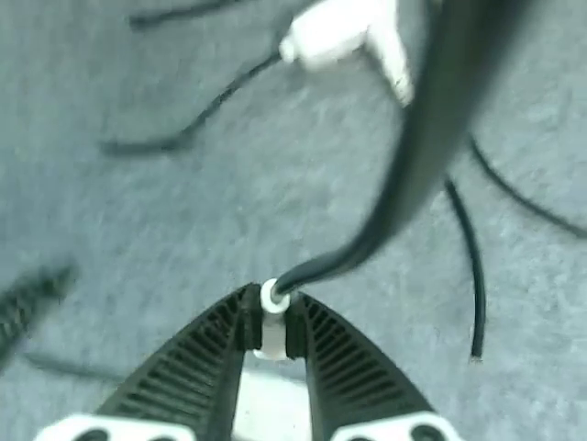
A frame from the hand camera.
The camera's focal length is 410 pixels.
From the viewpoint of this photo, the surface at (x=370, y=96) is 8.5 inches away.
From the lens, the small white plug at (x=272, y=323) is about 5.0 inches away.
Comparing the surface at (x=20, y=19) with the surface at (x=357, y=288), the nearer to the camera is the surface at (x=357, y=288).
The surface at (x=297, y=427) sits 9.0 inches from the camera.
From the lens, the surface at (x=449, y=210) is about 8.2 inches away.
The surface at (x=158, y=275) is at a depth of 9.6 inches.
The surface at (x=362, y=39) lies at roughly 8.0 inches from the camera.
